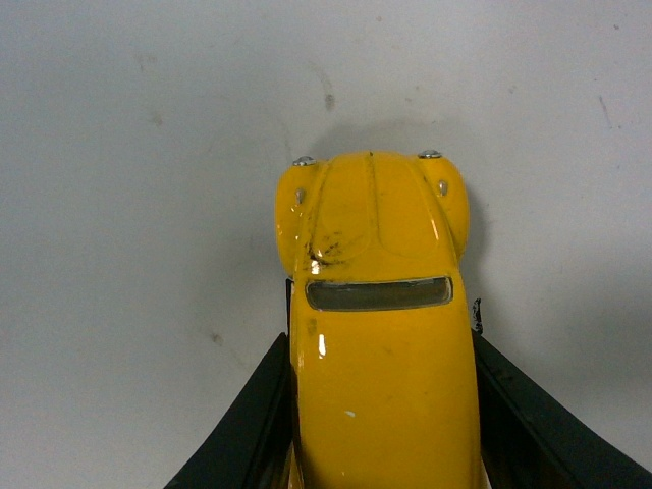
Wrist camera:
(1) How far away does point (x=43, y=268) sit from the point where this was shot?
1) 1.6 cm
2) 6.0 cm
3) 11.7 cm
4) 3.1 cm
Solution: 3
(2) Quick check: how far is point (x=335, y=361) from point (x=177, y=241)?
1) 3.4 cm
2) 11.4 cm
3) 20.8 cm
4) 6.3 cm
Solution: 4
(3) Tell me the distance from the viewpoint to point (x=335, y=361).
1) 16.6 cm
2) 7.8 cm
Solution: 2
(4) At what distance from the camera does point (x=80, y=464) appear?
1) 16.8 cm
2) 10.9 cm
Solution: 2
(5) What's the camera depth reading for point (x=177, y=241)?
1) 4.2 cm
2) 19.2 cm
3) 11.6 cm
4) 7.0 cm
Solution: 3
(6) Would point (x=562, y=250) be more than 30 cm from the camera in this shot?
1) Yes
2) No
Solution: 2
